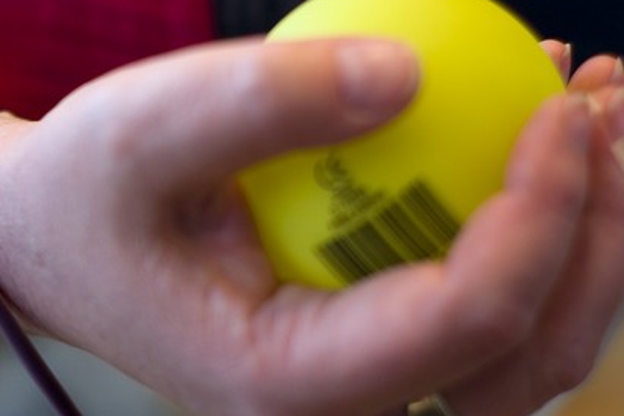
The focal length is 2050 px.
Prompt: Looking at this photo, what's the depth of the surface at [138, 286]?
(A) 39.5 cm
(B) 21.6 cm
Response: (A) 39.5 cm

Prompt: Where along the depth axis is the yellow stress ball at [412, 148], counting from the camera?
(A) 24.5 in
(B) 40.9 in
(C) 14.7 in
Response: (C) 14.7 in

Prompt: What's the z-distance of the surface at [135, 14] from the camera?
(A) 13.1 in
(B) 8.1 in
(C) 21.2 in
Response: (C) 21.2 in

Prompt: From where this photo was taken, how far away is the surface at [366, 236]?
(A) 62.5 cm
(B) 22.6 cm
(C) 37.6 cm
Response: (C) 37.6 cm

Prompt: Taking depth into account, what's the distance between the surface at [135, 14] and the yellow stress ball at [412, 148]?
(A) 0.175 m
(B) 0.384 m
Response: (A) 0.175 m

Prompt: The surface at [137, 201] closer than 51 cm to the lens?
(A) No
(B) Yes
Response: (B) Yes

